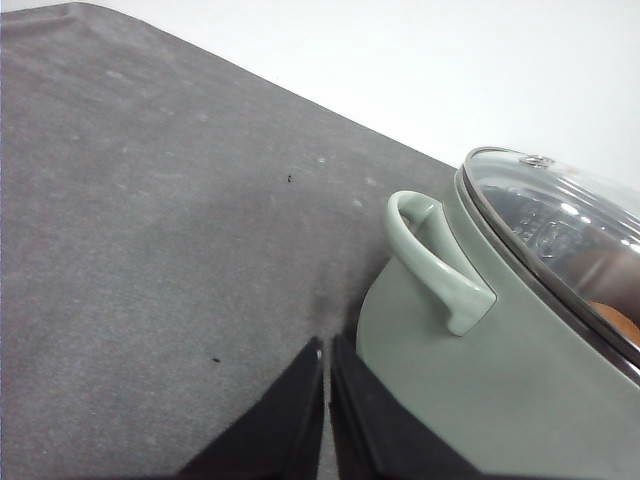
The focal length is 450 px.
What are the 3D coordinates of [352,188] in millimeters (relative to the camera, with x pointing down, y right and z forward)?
(-59, 23, 525)

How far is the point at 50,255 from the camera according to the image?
26.6cm

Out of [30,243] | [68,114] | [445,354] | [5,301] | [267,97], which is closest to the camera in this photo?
[445,354]

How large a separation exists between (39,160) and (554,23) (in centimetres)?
65.0

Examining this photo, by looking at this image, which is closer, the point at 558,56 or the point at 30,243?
the point at 30,243

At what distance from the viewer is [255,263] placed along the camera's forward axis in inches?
13.37

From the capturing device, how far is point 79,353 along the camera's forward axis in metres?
0.226

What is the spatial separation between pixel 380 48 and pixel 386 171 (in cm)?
19.3

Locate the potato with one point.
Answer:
(612, 322)

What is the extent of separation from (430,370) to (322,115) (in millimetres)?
552

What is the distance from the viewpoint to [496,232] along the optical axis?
0.633ft

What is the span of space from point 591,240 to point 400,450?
32.7 cm

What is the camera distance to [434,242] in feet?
0.717

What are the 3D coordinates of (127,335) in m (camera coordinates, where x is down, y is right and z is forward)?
(0.052, -0.111, 0.246)

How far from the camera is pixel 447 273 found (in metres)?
0.180

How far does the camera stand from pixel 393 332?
235 millimetres

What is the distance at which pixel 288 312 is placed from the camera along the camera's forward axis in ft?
1.028

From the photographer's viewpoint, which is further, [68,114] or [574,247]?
[68,114]
